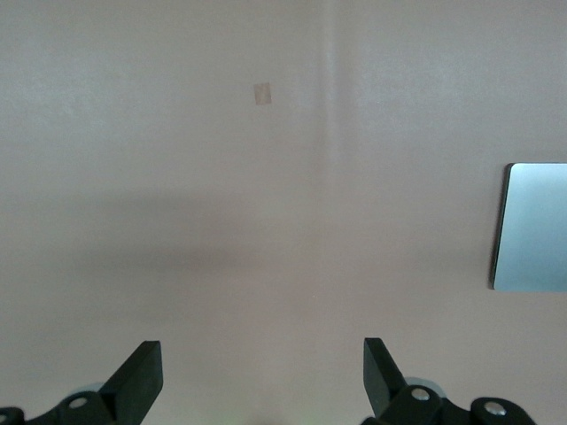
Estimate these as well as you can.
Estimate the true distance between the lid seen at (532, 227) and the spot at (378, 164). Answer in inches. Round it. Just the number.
11
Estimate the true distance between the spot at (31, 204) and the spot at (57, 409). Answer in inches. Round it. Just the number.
22
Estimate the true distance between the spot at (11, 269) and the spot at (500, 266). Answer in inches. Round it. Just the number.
32
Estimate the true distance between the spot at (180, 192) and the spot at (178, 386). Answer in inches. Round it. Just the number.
14
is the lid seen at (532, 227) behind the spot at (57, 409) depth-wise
yes
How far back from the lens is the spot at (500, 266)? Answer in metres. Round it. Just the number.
0.56
